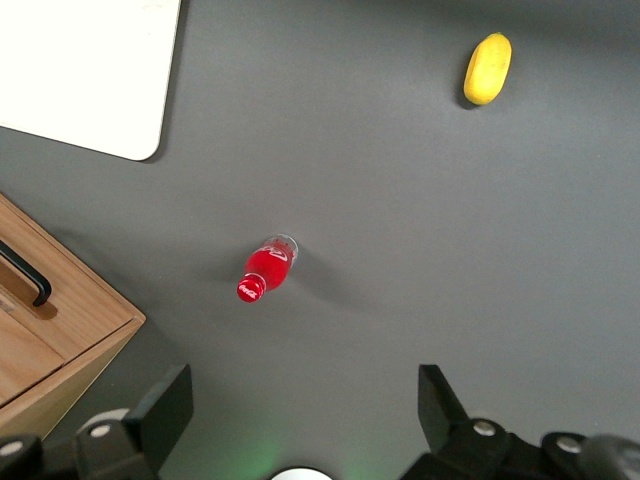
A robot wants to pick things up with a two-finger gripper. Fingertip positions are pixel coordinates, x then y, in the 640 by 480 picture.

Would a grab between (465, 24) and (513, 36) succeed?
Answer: No

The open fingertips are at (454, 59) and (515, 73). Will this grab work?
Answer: Yes

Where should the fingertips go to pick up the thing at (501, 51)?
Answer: [[452, 57], [514, 81]]

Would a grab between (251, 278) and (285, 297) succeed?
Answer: No

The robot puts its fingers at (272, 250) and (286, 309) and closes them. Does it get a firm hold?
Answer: No

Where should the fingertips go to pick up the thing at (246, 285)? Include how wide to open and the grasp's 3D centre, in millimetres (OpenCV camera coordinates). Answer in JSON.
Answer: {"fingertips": [[237, 269], [273, 294]], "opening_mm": 50, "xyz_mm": [-79, 48, 443]}

